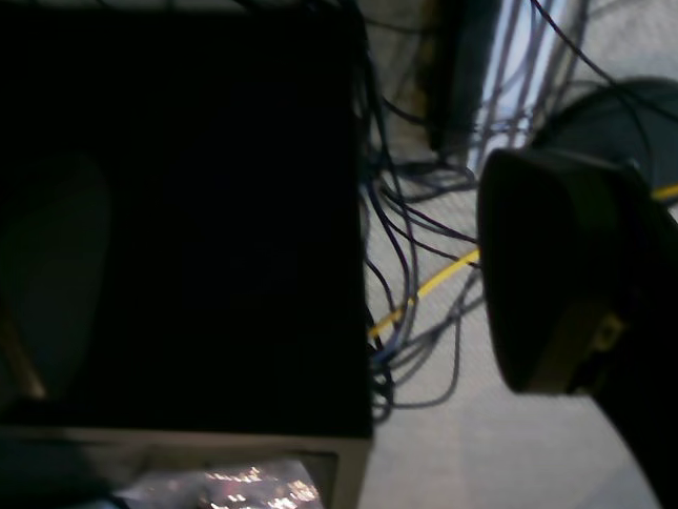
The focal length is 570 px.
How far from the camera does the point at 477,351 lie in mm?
897

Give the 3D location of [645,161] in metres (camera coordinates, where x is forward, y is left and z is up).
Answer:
(0.630, -0.331, 0.102)

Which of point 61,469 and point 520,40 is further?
point 520,40

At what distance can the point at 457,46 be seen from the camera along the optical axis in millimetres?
548

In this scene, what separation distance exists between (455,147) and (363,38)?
0.522 feet

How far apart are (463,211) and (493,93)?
167mm

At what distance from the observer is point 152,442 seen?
0.840ft

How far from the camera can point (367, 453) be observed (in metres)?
0.262

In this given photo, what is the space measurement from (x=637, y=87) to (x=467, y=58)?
191 mm

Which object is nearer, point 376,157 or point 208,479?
point 208,479

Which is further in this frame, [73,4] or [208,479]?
[73,4]

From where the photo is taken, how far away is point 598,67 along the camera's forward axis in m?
0.588

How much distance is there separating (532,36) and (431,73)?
107 millimetres

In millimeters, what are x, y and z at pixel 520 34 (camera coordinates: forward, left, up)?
(544, -173, 211)

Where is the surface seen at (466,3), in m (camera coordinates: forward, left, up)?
(0.518, -0.116, 0.231)

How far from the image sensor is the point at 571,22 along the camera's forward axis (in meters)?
0.553

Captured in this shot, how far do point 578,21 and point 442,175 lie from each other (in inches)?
8.26

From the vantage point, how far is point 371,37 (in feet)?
1.924

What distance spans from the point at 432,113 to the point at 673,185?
281 millimetres

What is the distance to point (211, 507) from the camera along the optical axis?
29.2 centimetres

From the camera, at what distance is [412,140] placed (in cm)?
65.6
